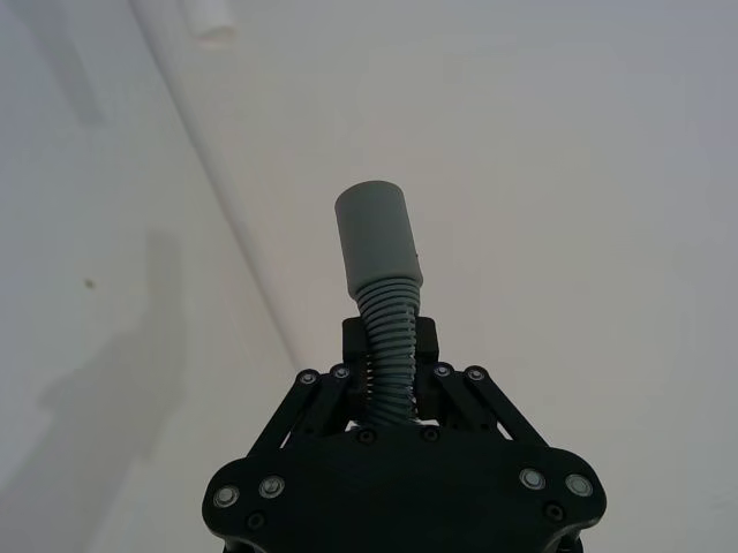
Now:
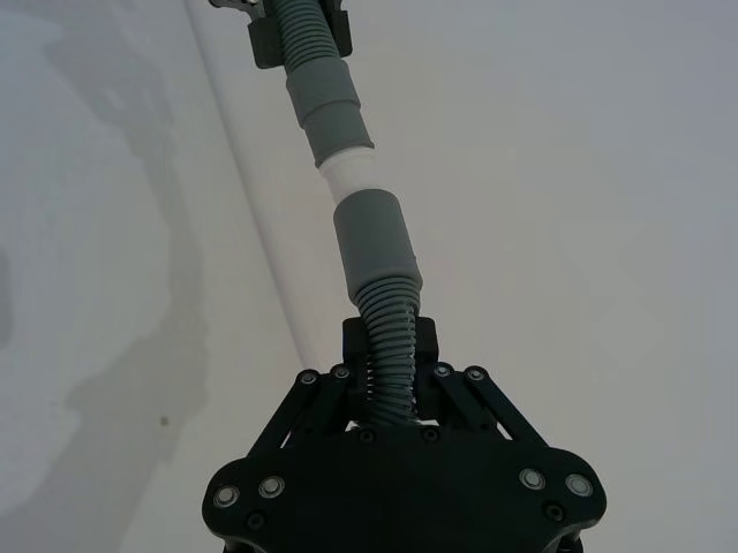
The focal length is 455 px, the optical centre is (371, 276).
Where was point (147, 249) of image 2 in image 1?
[49, 129]
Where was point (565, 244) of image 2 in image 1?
[497, 95]
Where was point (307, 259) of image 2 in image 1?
[239, 145]
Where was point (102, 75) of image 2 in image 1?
out of view
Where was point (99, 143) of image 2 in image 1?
out of view
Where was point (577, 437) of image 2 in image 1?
[525, 282]
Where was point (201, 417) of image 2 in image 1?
[141, 288]
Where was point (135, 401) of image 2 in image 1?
[65, 272]
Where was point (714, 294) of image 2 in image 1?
[644, 124]
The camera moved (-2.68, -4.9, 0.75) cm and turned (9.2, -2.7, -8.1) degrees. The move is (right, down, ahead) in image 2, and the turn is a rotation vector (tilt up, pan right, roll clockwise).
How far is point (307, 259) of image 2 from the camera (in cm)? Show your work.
In image 1: (239, 145)
Lens distortion: small
Without the rotation = (239, 145) rotated by (-9.2, 2.7, 8.1) degrees = (280, 207)
Shift in y = 207 - 259 = -52 px
Pixels from centre = 207 - 276 = -69 px
Depth = (focal length * move down - pixels from centre * move ahead) / shift = (455 * (-4.9) - (-69) * 0.75) / (-52) = (-2229.5 - (-51.75)) / (-52) = -2177.75 / (-52) = 41.9 cm
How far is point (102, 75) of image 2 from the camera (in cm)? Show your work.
In image 1: out of view, so can't triangulate
Estimated depth: about 28.2 cm
